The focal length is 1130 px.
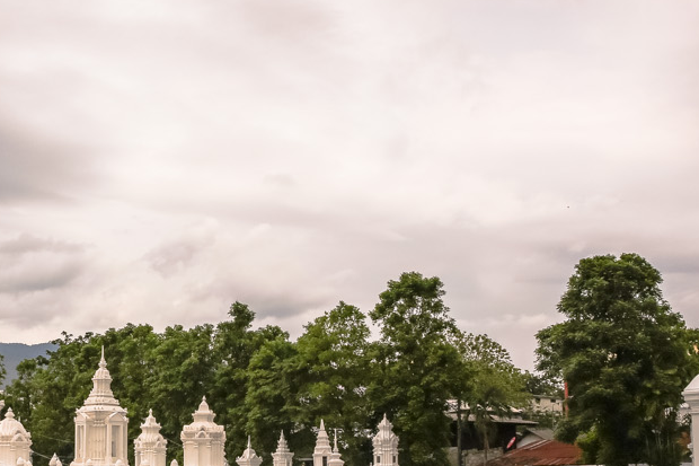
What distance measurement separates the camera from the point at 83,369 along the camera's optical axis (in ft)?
212

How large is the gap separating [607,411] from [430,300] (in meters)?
9.54

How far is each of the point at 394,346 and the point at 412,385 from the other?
194 centimetres

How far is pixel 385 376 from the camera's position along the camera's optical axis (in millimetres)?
51585

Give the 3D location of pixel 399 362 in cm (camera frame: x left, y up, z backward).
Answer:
(-224, -592, -5158)

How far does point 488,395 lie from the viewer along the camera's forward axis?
191 feet

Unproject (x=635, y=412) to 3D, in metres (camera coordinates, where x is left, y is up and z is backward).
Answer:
(-11.36, -7.24, -46.14)

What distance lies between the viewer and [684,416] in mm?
49824

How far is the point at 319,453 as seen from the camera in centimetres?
4834

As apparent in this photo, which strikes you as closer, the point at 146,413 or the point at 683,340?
the point at 683,340

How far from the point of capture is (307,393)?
53.2 m

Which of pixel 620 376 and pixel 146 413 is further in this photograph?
pixel 146 413

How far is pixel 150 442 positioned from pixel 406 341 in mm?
12770

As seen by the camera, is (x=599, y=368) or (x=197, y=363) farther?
(x=197, y=363)

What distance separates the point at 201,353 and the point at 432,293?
552 inches

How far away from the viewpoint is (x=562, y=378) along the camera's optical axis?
165ft

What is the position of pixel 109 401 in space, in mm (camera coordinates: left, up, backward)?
(9862, -6913, -45664)

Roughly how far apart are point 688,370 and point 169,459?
966 inches

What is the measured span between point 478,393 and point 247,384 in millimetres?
11528

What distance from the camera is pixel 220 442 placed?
4621 cm

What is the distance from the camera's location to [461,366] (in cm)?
5111
